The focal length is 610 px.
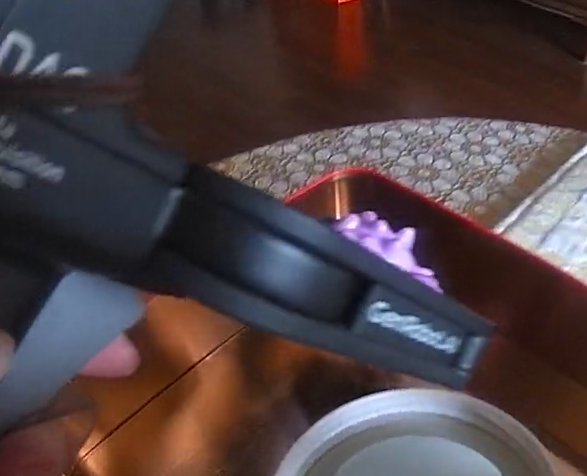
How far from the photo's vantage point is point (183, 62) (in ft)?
6.073

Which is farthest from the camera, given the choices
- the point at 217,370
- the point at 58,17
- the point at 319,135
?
the point at 319,135

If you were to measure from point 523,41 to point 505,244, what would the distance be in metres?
1.711

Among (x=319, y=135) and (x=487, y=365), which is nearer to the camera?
(x=487, y=365)

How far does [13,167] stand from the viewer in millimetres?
77

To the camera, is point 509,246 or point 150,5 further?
point 509,246

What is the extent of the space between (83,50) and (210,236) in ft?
0.119

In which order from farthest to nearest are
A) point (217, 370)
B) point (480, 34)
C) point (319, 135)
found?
point (480, 34)
point (319, 135)
point (217, 370)

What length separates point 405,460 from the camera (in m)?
0.126

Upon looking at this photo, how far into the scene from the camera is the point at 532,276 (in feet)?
0.711

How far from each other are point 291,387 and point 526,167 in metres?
0.221

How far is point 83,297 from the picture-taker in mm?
123

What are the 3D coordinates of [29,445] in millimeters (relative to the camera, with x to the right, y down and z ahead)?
(-61, 42, 122)

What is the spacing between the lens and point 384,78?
157.2cm

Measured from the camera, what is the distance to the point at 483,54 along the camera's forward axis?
164.3cm

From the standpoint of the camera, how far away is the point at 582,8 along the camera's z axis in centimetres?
144.1

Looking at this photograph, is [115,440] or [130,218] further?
[115,440]

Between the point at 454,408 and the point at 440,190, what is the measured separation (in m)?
0.245

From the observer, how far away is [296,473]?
0.127m

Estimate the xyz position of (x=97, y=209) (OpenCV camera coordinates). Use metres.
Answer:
(-0.029, -0.005, 0.088)

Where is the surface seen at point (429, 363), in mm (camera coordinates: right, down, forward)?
(28, 26, 121)

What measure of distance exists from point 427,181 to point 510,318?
0.150m

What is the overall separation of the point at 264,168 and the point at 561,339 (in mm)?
236
